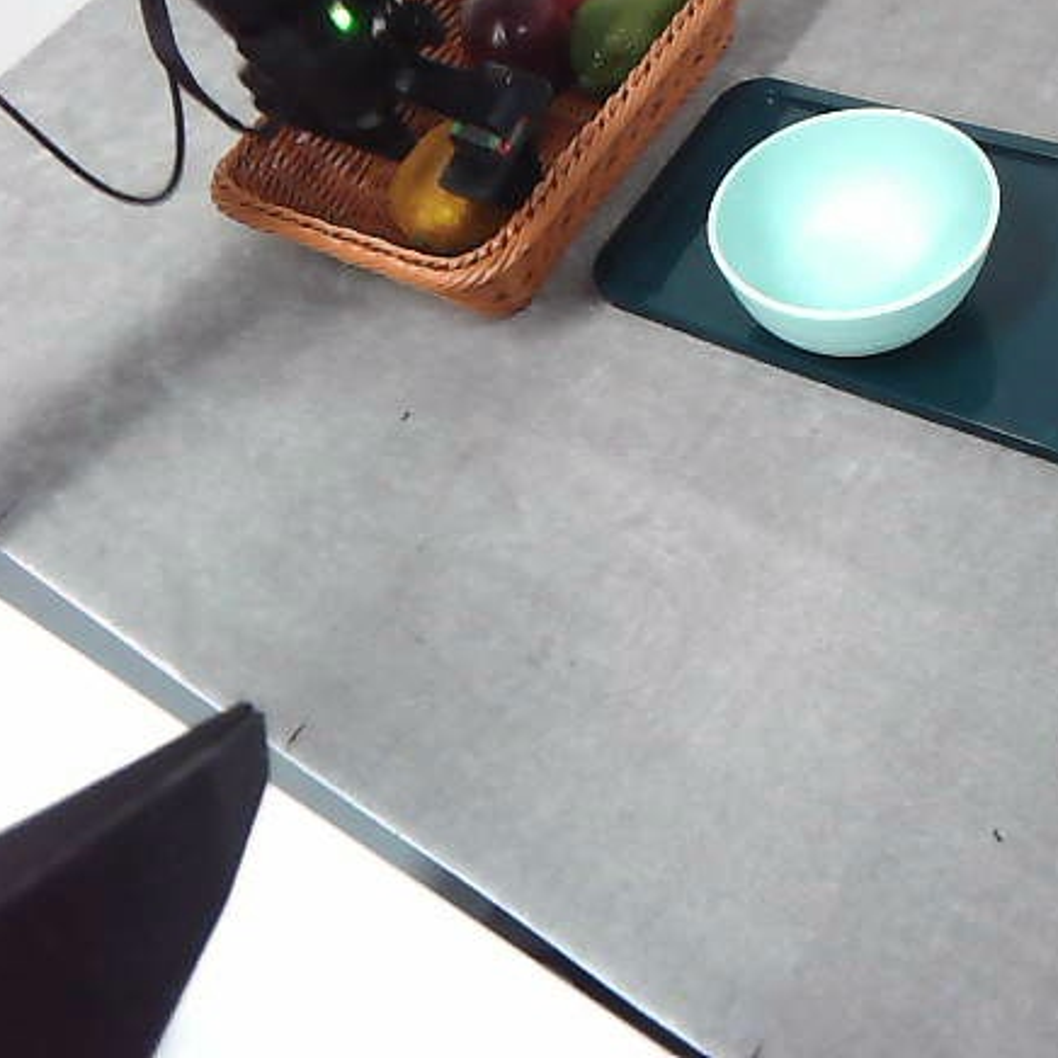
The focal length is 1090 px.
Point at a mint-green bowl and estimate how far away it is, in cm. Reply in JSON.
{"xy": [850, 226], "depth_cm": 50.8}
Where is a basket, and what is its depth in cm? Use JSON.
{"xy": [289, 183], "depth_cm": 57.6}
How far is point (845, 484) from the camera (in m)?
0.45
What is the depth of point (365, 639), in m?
0.46
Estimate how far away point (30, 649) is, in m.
0.50
